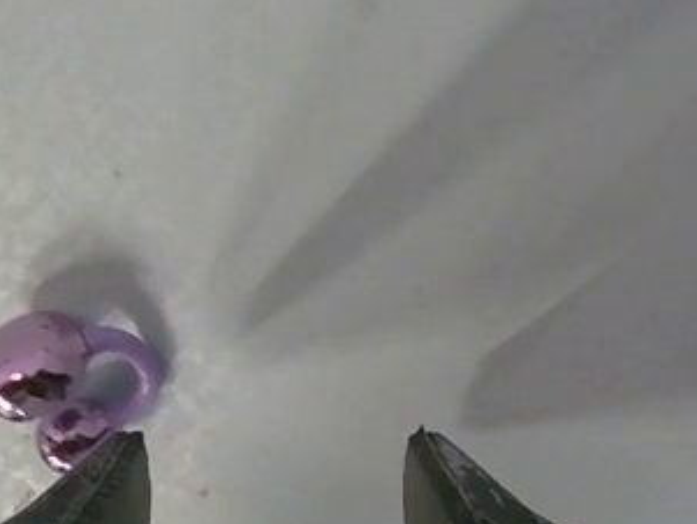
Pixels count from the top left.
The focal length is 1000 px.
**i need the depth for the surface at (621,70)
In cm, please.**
About 12.3 cm from the camera.

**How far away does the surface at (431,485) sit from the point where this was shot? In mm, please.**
120 mm or so.

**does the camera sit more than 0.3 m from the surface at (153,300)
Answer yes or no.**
no

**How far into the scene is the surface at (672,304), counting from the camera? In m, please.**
Its depth is about 0.138 m.

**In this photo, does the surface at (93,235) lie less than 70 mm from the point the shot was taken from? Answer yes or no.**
no

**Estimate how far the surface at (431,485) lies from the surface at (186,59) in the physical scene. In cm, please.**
About 6.3 cm, straight-line.

